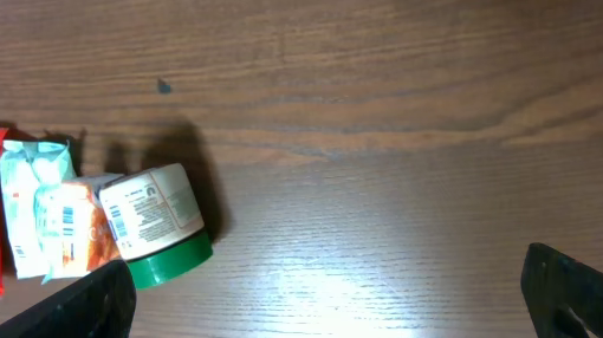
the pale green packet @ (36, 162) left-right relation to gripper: left
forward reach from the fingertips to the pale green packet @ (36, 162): 23.0 centimeters
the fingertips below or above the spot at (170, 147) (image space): below
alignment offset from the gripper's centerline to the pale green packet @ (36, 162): 25.4 centimeters to the left, then 8.5 centimeters down
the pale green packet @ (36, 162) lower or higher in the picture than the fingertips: higher
